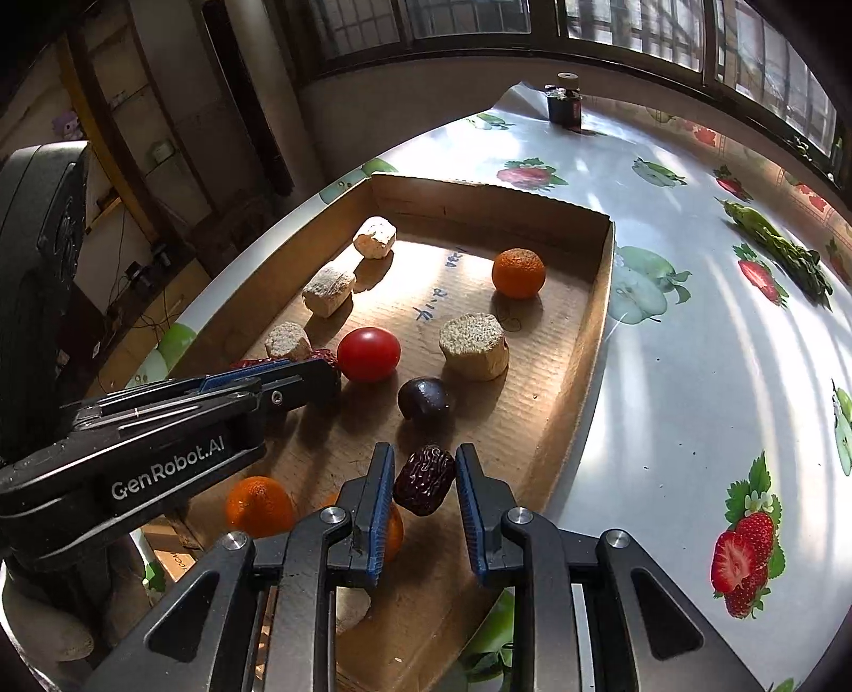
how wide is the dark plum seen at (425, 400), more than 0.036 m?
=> No.
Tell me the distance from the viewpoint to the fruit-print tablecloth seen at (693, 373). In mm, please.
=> 143 mm from the camera.
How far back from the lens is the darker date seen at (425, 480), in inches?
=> Looks like 4.3 in.
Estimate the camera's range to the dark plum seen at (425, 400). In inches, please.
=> The camera is 5.5 in from the dark plum seen at (425, 400).
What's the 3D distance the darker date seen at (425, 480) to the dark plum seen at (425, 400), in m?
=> roughly 0.040 m
